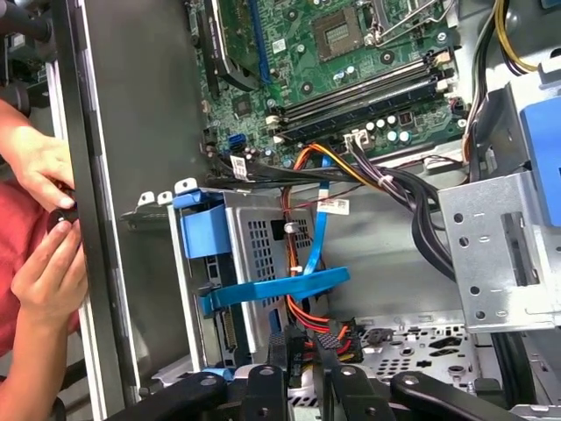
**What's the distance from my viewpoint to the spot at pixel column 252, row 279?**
That's 8.7 in.

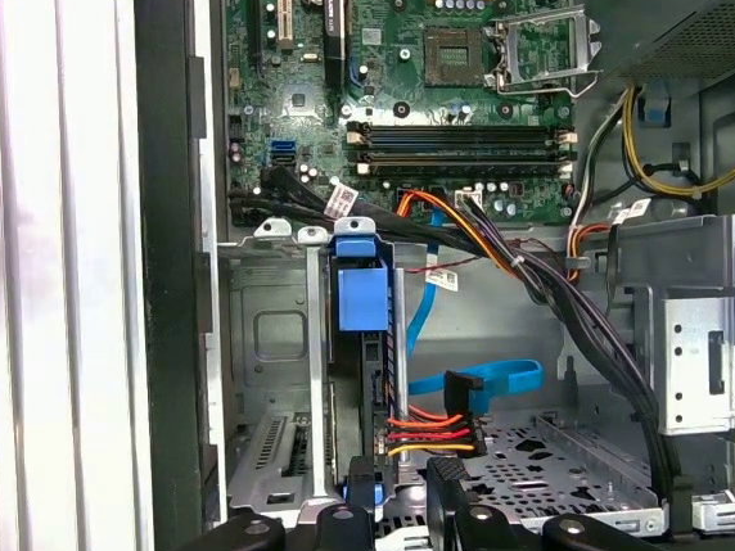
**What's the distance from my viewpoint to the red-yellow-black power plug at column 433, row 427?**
That's 8.8 in.

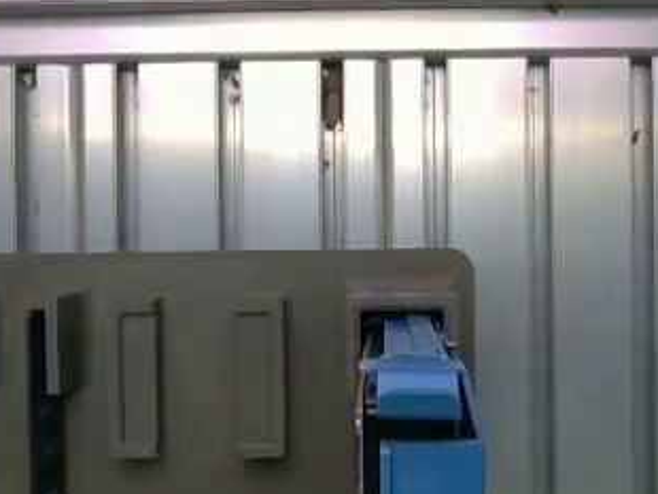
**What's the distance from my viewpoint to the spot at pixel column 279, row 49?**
That's 12.8 in.

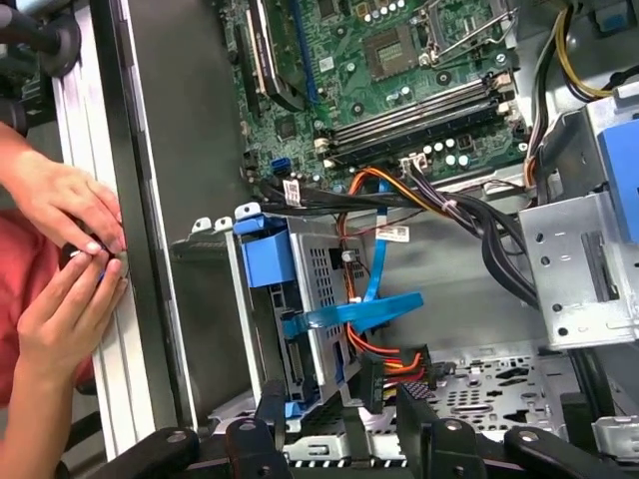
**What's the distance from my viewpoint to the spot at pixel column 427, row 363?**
That's 8.3 in.

